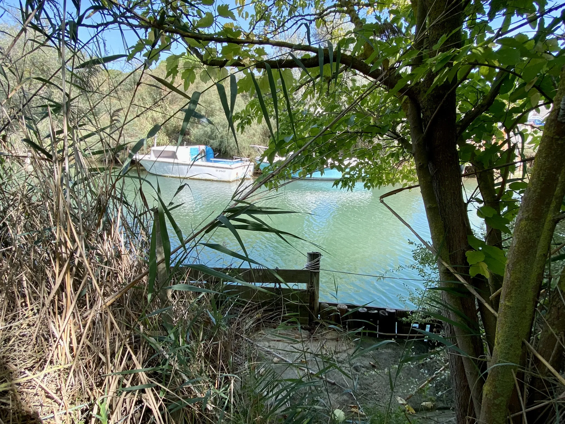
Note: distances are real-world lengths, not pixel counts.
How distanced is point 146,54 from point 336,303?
322 centimetres

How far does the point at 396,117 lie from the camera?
2.00m

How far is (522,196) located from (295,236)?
725mm

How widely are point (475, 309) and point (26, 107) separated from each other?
2137 mm

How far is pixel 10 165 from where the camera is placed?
4.71 feet

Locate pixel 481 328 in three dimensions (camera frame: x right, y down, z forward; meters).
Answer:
(1.38, 0.81, 2.38)

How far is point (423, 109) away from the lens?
1.70m

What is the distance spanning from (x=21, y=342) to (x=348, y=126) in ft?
6.08

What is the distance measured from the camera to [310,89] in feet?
7.47

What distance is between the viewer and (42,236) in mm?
1252

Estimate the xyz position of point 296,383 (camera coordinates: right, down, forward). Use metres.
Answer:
(0.06, 0.72, 1.45)

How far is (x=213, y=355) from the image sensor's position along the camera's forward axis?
4.81 feet

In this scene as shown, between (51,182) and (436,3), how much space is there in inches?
69.3

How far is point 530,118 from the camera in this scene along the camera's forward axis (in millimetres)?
3025

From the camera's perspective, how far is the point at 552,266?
2359 mm

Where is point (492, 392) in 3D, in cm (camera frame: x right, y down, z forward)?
(69, 59, 113)

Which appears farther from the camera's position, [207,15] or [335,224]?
[335,224]

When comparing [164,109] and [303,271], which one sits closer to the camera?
[164,109]

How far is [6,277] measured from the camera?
1207 millimetres

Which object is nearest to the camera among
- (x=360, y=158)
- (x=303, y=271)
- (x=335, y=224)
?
(x=360, y=158)

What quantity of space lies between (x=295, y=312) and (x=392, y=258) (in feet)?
17.7

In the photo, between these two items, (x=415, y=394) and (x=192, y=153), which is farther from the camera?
(x=192, y=153)

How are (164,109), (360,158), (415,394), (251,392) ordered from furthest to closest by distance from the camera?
(415,394)
(360,158)
(164,109)
(251,392)
